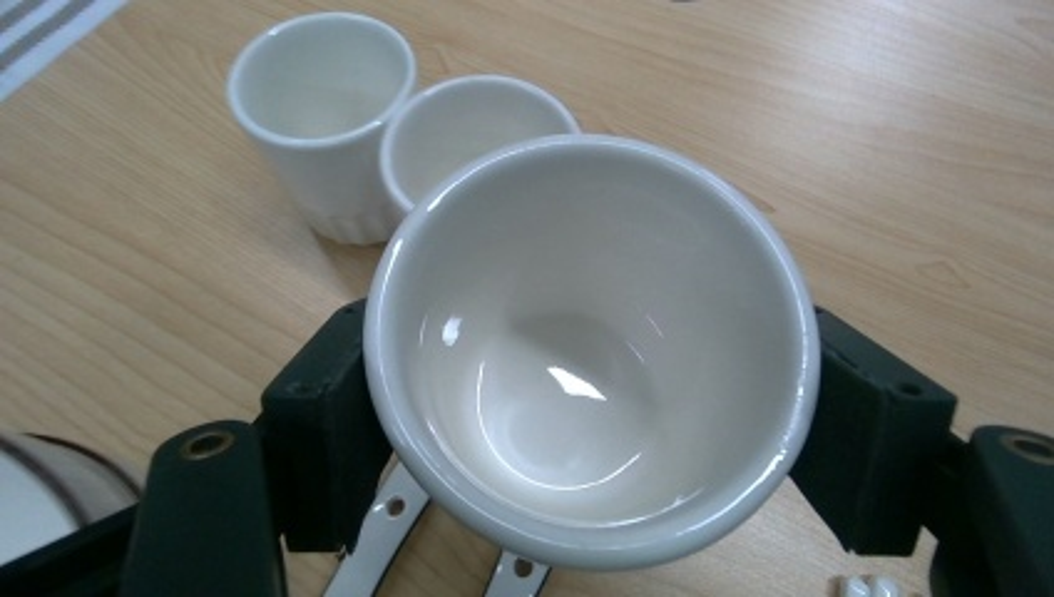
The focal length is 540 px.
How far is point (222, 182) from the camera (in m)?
0.243
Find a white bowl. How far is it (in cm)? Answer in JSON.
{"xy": [582, 242], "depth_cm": 8.7}
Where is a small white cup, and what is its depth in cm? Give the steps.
Pixel: (481, 113)
Opposite edges: (381, 168), (543, 90)
Apparent size = √((543 - 381)² + (168 - 90)²) = 180 px
Real size ≈ 5.9 cm
Distance = focal length × real size / apparent size = 540 × 5.9 / 180 = 17.7 cm
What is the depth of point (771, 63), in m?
0.280
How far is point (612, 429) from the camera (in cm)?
9.0
